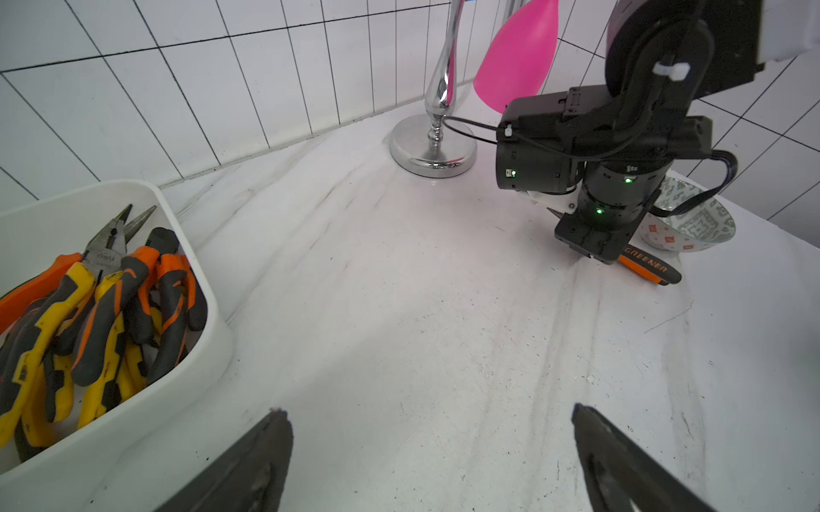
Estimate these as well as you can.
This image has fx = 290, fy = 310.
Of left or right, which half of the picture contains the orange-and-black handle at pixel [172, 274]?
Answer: left
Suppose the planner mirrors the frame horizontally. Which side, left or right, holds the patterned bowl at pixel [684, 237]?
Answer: left
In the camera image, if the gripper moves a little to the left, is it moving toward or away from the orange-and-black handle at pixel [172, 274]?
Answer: toward
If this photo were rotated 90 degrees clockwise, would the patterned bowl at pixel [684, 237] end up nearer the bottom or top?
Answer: bottom
